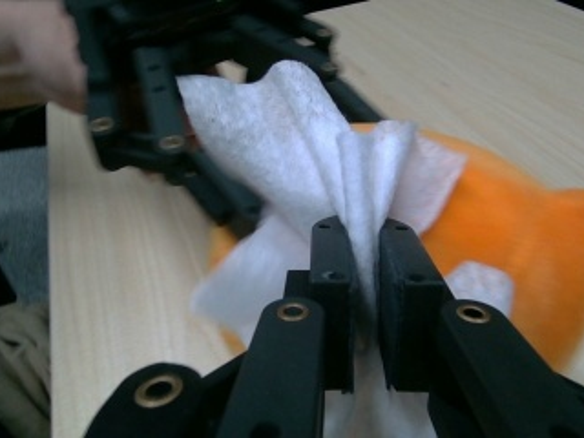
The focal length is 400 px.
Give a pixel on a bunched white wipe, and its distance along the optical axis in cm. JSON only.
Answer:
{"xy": [316, 156], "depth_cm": 11.4}

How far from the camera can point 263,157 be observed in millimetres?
117

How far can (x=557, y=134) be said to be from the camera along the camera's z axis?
299 millimetres

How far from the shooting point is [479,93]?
347 mm

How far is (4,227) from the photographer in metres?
1.239

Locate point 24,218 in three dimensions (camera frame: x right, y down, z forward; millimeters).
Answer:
(-810, -3, 1258)

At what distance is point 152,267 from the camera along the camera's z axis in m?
0.243

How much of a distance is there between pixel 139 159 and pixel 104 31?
0.199 feet

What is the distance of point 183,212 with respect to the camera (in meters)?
0.273

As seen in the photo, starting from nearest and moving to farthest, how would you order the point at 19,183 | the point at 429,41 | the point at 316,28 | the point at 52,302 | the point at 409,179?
1. the point at 409,179
2. the point at 316,28
3. the point at 52,302
4. the point at 429,41
5. the point at 19,183

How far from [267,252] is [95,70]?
0.095m

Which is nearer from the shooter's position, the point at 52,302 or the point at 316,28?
the point at 316,28

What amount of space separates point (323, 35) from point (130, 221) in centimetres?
17.5

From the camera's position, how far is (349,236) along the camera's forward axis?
0.309 ft

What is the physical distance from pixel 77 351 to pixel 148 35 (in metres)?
0.158

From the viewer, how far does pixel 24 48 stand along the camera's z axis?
20.3cm

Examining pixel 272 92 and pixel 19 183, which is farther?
pixel 19 183

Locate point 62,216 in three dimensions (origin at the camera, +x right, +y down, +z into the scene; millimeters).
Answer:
(-155, -2, 280)
